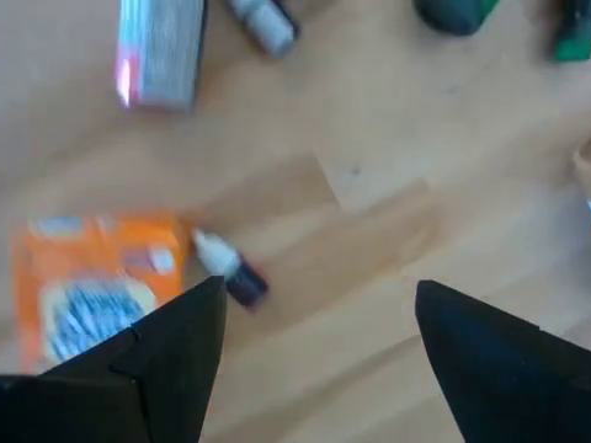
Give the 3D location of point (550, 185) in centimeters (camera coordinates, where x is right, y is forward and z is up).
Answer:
(14.6, 22.9, 2.1)

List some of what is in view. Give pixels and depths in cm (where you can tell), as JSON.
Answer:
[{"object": "orange packet", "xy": [96, 299], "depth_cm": 17.2}, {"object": "white cap", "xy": [228, 270]}]

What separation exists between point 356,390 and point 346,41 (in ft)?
0.662

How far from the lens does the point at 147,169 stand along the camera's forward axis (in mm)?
202

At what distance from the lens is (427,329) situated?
101 millimetres

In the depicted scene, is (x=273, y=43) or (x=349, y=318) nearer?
(x=273, y=43)

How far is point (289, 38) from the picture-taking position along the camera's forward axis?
0.587 ft

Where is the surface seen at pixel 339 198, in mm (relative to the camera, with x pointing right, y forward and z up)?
(23, 217, 12)

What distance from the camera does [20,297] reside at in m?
0.169

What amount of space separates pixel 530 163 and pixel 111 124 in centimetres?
22.4

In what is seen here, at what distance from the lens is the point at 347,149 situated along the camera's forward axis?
21.1 cm

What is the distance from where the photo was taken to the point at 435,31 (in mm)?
201

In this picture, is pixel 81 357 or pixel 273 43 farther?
pixel 273 43

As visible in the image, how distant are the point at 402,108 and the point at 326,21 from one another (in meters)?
0.058

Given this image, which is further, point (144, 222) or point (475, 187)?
point (475, 187)

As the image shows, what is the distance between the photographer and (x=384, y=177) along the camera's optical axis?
217 mm

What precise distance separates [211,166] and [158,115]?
36 mm

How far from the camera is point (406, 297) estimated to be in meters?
0.236
